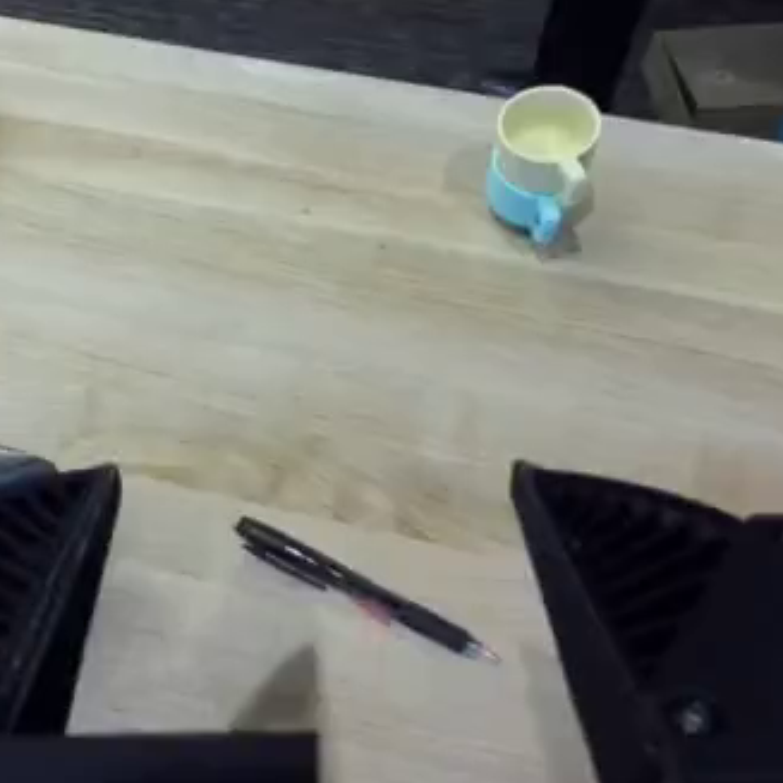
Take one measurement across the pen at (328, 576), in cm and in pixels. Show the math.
True span ~ 13.8 cm
Opposite edges: (236, 527), (485, 660)
Span in the image = sqrt((485 - 236)**2 + (660 - 527)**2) = 282 px
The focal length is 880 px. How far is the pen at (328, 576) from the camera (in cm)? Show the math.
Distance = focal length * true span / span in the image = 880 * 13.8 / 282 = 43.1 cm
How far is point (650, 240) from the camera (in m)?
0.53
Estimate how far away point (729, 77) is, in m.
1.61
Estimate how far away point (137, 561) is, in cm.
44.7
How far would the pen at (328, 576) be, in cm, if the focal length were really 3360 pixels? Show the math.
Distance = focal length * true span / span in the image = 3360 * 13.8 / 282 = 164.4 cm
